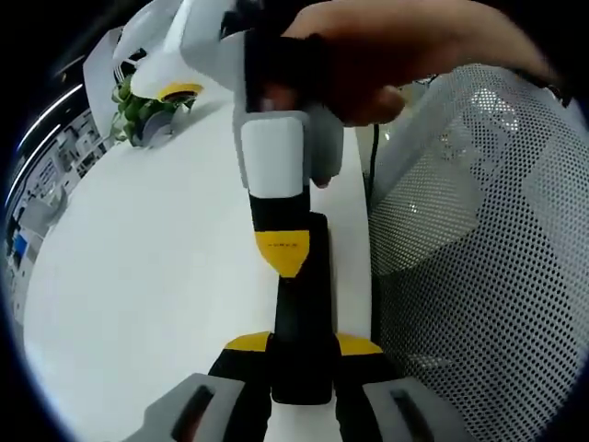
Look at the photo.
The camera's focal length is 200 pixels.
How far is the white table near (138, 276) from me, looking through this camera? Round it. 15 cm
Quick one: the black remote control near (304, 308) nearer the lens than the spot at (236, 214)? Yes
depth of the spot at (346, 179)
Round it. 23 cm
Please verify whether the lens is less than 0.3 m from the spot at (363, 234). Yes
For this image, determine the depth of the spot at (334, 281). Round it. 15 cm
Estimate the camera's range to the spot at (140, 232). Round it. 19 cm
